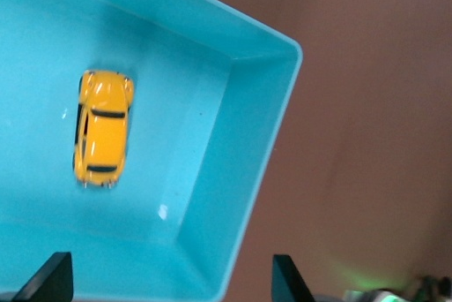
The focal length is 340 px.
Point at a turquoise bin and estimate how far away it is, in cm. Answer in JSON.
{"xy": [23, 5], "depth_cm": 29.3}
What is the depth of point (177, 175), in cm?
37.9
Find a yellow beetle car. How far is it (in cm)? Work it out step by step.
Position in the image: (105, 91)
Edges: (98, 185), (108, 70)
Span in pixels = √((108 − 98)² + (185 − 70)²) = 115 px
Real span ≈ 11.0 cm
Distance = focal length × real span / span in pixels = 340 × 11.0 / 115 = 32.5 cm
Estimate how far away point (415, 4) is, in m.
0.482
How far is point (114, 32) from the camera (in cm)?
32.8
